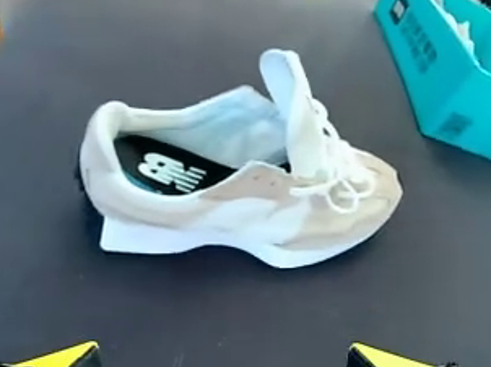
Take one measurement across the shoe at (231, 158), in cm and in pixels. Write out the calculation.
Actual size ≈ 14.2 cm
Edge pixels: (212, 98), (266, 262)
Size in pixels = sqrt((266 - 212)^2 + (262 - 98)^2) = 173 px
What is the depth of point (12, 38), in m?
0.396
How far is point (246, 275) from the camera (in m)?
0.297
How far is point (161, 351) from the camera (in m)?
0.260
